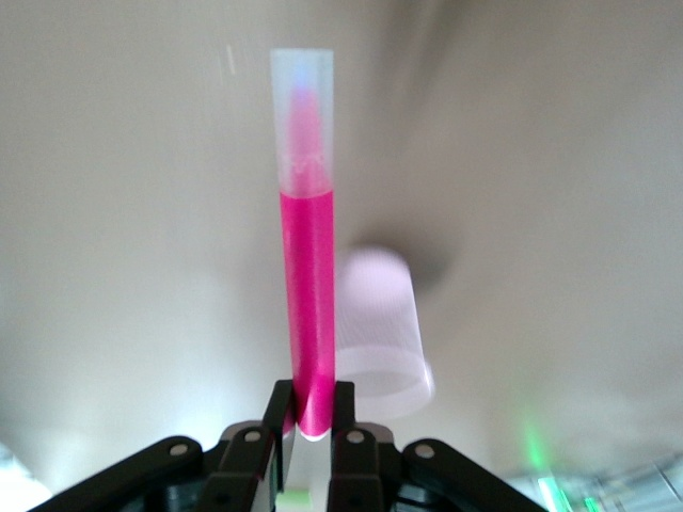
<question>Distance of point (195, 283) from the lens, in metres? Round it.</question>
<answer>~0.35m.</answer>
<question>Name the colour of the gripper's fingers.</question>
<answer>The gripper's fingers are black.</answer>
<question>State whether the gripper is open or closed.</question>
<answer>The gripper is closed around an object.</answer>
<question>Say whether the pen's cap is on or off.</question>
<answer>The cap is on.</answer>
